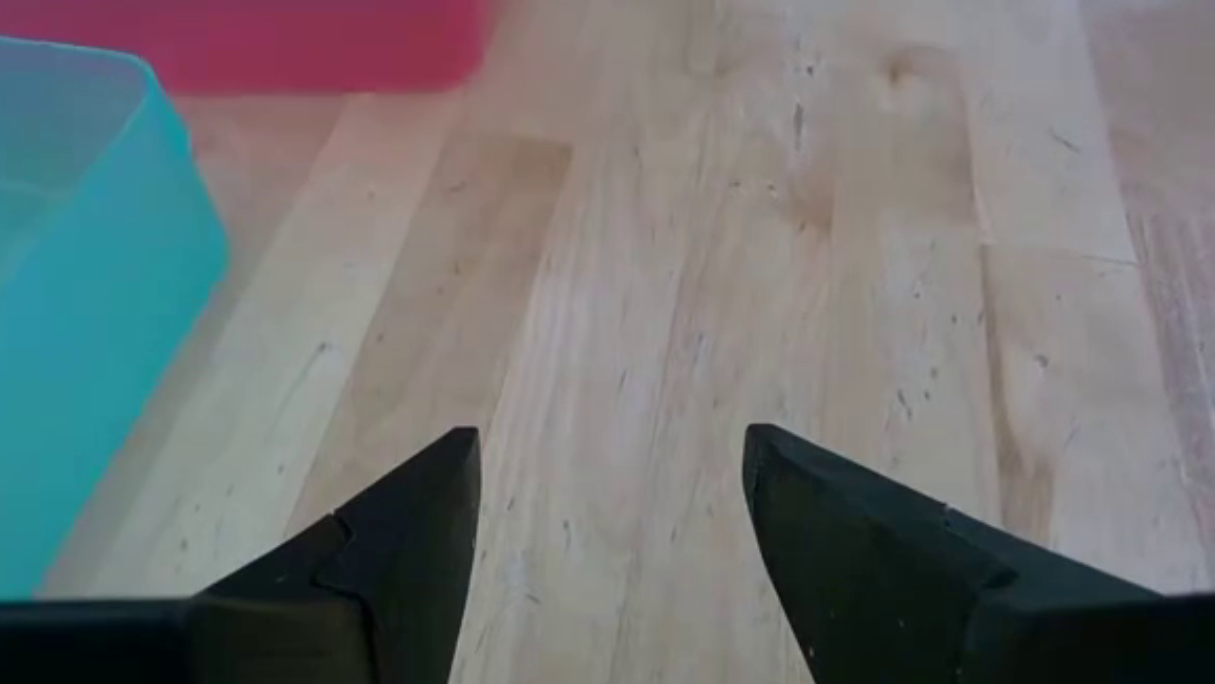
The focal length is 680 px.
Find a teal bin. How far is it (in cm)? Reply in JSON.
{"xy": [51, 242], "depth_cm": 15.7}
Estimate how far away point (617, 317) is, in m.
0.212
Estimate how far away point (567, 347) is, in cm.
20.8
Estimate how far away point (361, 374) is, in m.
0.206
